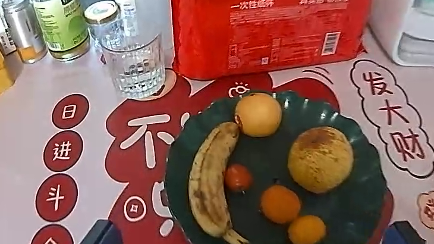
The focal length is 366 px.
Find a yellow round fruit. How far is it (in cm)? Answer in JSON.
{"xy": [258, 114], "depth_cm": 40.0}
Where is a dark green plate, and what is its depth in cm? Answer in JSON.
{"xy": [346, 236], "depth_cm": 34.1}
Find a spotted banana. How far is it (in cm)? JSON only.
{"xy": [212, 179], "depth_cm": 35.2}
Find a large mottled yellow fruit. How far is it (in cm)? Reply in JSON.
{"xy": [320, 159], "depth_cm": 34.8}
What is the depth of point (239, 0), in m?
0.401
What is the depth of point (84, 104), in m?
0.457
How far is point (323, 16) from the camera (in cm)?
45.3
